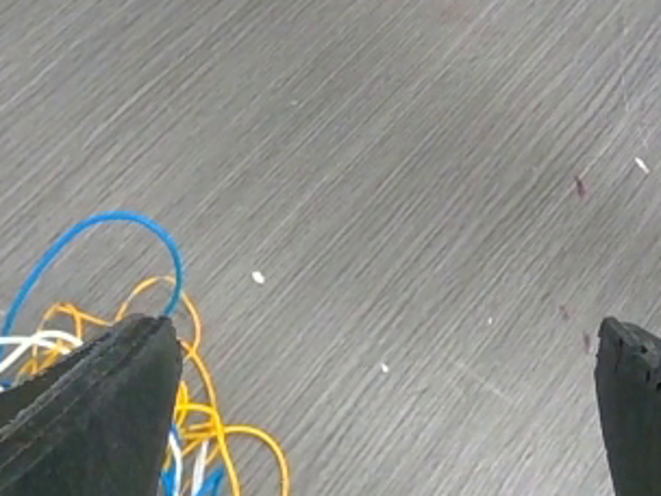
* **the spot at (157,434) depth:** 13.9 centimetres
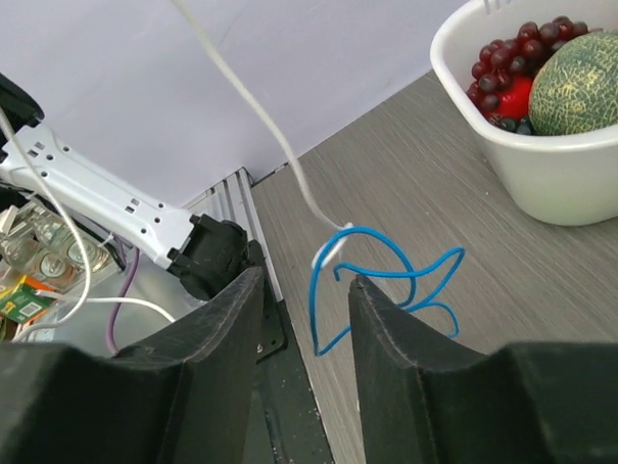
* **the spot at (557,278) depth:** 37.9 centimetres
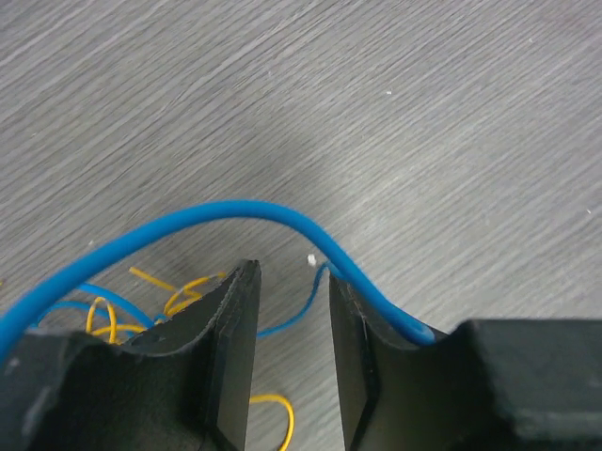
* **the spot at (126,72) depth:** 15.5 centimetres
